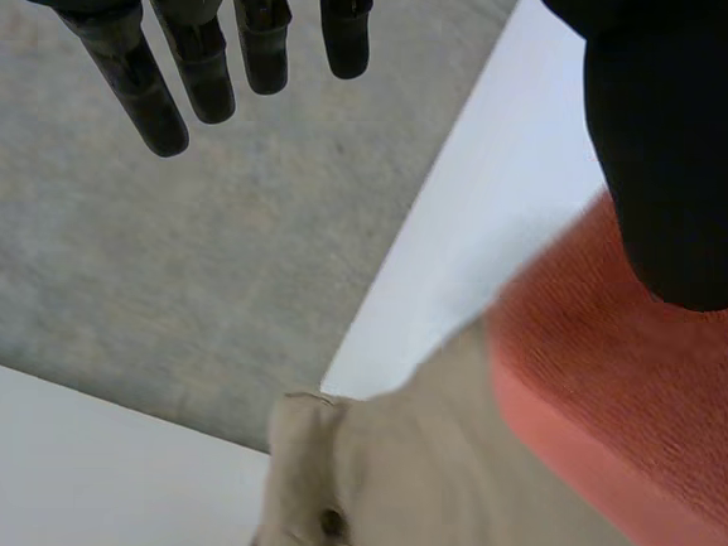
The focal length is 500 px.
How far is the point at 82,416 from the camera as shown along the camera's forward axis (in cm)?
50.9

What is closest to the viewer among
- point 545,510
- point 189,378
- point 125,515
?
point 545,510

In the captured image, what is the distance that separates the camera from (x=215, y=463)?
1.761 ft

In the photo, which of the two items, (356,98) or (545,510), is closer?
(545,510)

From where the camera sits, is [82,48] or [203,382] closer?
[82,48]

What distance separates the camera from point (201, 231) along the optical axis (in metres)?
0.525

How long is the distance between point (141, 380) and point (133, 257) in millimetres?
141

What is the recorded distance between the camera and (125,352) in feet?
1.778

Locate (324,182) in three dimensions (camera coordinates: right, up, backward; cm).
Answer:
(-4.3, 9.9, -53.7)

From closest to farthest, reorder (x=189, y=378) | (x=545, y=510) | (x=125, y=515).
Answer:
(x=545, y=510)
(x=125, y=515)
(x=189, y=378)

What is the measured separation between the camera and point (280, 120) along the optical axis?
0.512 m

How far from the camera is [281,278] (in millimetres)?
555

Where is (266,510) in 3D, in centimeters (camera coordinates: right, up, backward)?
(-6.1, -14.8, -31.0)

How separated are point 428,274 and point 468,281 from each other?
7.9cm

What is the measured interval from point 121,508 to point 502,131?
0.484 metres

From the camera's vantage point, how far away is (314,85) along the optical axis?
51.0cm

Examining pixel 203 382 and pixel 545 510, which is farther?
pixel 203 382

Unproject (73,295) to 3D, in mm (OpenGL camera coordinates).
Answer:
(-305, -24, -516)

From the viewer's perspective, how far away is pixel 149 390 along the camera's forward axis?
1.831 feet

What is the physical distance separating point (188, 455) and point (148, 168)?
0.306 m

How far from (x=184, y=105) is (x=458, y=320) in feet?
1.146

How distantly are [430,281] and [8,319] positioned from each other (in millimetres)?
438

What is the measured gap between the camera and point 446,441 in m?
0.198
